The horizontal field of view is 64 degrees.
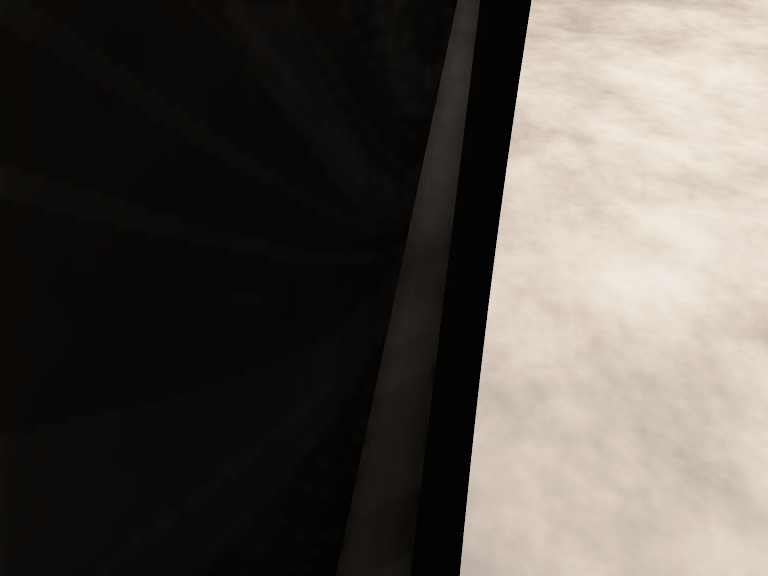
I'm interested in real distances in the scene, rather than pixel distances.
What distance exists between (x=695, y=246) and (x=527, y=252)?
1.046ft

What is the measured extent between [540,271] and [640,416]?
0.32m

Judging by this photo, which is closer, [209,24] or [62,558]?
[62,558]

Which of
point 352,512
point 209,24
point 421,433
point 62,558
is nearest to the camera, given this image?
point 62,558

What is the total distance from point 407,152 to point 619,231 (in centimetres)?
49.1

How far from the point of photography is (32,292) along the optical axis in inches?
4.64

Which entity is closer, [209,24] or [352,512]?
[209,24]

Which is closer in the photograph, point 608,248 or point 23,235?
point 23,235

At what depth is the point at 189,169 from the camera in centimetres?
18.0

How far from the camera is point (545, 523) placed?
71.5 centimetres

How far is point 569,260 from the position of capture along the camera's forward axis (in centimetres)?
108.8

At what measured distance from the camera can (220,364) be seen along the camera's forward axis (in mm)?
226

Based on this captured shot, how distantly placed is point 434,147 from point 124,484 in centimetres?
128.9

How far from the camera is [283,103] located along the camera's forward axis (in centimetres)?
26.4

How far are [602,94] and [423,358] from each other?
108.7 cm

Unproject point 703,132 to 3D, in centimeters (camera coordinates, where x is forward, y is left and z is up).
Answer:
(147.6, -77.3, 37.6)

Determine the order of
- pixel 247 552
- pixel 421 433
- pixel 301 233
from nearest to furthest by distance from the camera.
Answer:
pixel 247 552 < pixel 301 233 < pixel 421 433

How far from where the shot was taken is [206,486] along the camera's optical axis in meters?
0.23

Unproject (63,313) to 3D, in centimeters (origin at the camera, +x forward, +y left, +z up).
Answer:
(12.8, 6.7, -0.5)

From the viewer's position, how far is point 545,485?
75.2 cm

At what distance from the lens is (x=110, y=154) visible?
13.8 cm

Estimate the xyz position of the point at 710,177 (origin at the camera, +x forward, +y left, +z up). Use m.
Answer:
(1.317, -0.705, 0.239)

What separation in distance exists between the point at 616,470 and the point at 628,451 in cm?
3.7
